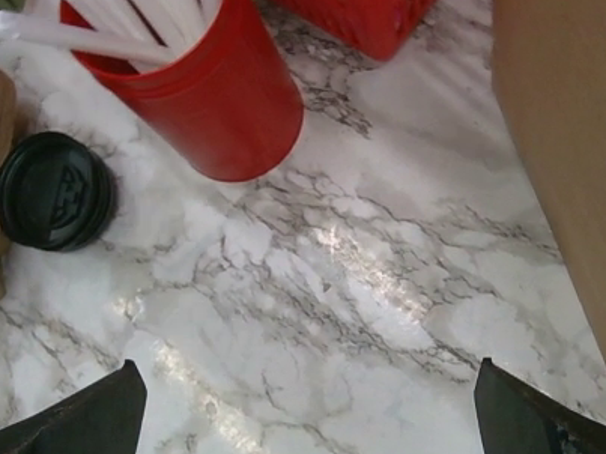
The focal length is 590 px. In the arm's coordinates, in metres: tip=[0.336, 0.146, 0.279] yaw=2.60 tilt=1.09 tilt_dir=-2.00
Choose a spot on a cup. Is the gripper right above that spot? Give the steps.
Cup: pixel (226, 105)
Going straight down, the gripper lands at: (403, 412)
Gap right in the picture ≈ -0.095 m
Gap up in the picture ≈ 0.188 m
Picture right, in the arm's axes = (cos(yaw), sin(yaw)) = (cos(2.60), sin(2.60)) = (-0.857, 0.516)
Picture up, in the arm's axes = (-sin(yaw), cos(yaw)) = (-0.516, -0.857)
Move = gap right * picture right + gap up * picture up = -0.095 * (-0.857, 0.516) + 0.188 * (-0.516, -0.857) = (-0.016, -0.210) m
Target = tip + move = (0.336, 0.146) + (-0.016, -0.210) = (0.320, -0.064) m
Length of the move = sqrt((-0.016)^2 + (-0.210)^2) = 0.211 m
Lined up (within 0.02 m)? 0.211 >= 0.02, so no
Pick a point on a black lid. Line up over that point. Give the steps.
Black lid: pixel (54, 196)
Going straight down, the gripper lands at: (403, 412)
Gap right in the picture ≈ -0.266 m
Gap up in the picture ≈ 0.171 m
Picture right, in the arm's axes = (cos(yaw), sin(yaw)) = (cos(2.60), sin(2.60)) = (-0.857, 0.516)
Picture up, in the arm's axes = (-sin(yaw), cos(yaw)) = (-0.516, -0.857)
Move = gap right * picture right + gap up * picture up = -0.266 * (-0.857, 0.516) + 0.171 * (-0.516, -0.857) = (0.140, -0.284) m
Target = tip + move = (0.336, 0.146) + (0.140, -0.284) = (0.476, -0.138) m
Length of the move = sqrt(0.140^2 + (-0.284)^2) = 0.317 m
Lined up to begin with (within 0.02 m)? 0.317 >= 0.02, so no
